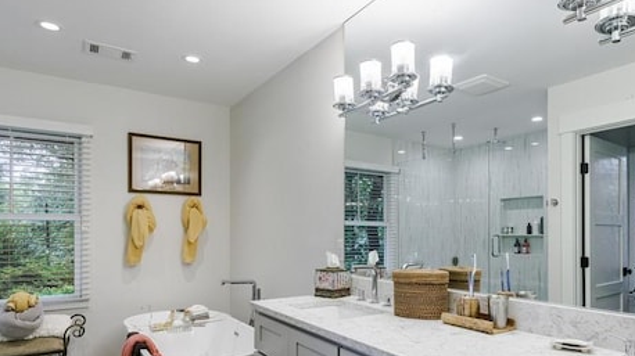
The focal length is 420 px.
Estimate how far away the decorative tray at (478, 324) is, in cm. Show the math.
Endpoints: (441, 320), (515, 328)
Actual size ≈ 28.4 cm
Size in pixels = √((515 − 441)² + (328 − 320)²) = 74 px
Distance = focal length × actual size ÷ size in pixels = 420 × 28.4 ÷ 74 = 161.2 cm
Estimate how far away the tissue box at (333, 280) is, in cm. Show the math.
Endpoints: (314, 282), (351, 282)
Actual size ≈ 22.0 cm
Size in pixels = 351 − 314 = 37 px
Distance = focal length × actual size ÷ size in pixels = 420 × 22.0 ÷ 37 = 249.7 cm
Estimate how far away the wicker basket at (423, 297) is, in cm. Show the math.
Endpoints: (392, 294), (449, 294)
Actual size ≈ 24.6 cm
Size in pixels = 449 − 392 = 57 px
Distance = focal length × actual size ÷ size in pixels = 420 × 24.6 ÷ 57 = 181.3 cm
